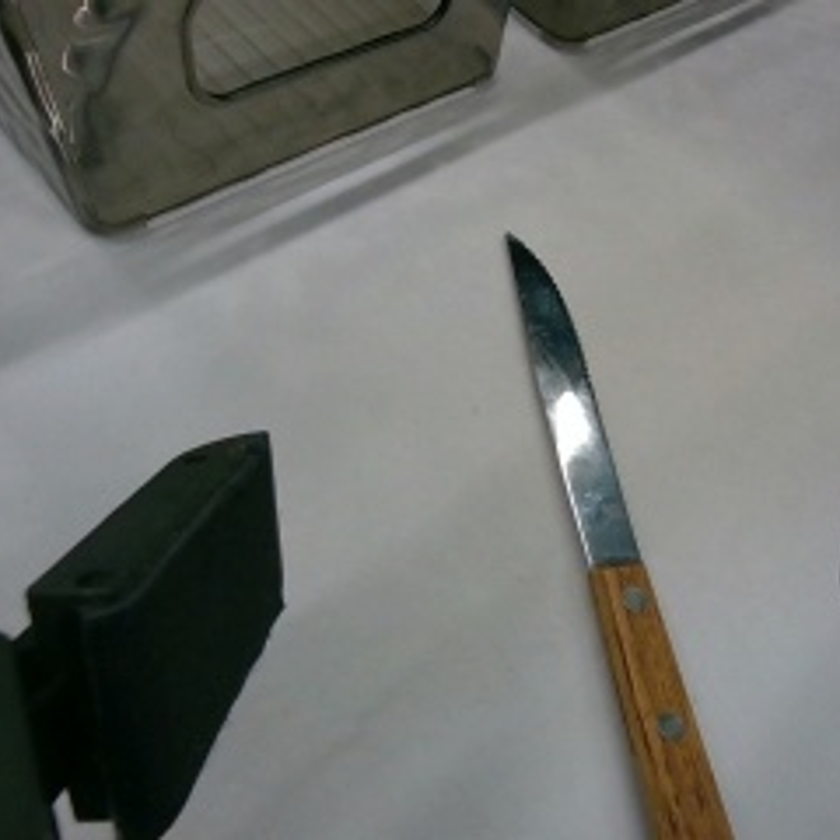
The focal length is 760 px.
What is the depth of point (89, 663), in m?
0.063
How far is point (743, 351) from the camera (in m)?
0.227
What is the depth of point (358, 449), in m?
0.187
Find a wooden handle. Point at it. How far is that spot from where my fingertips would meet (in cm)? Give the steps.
Where the fingertips would meet: at (568, 471), depth ≈ 11.4 cm
Wooden handle: at (642, 649), depth ≈ 16.3 cm
Forward = object depth - fingertip depth = 16.3 - 11.4 = 4.9 cm
Right of the fingertips ≈ 2.0 cm
Down from the fingertips ≈ 4.2 cm
Distance = √(forward² + right² + down²) = √(4.9² + 2.0² + 4.2²) = 6.8 cm
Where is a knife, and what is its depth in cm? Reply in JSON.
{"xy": [677, 778], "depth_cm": 15.0}
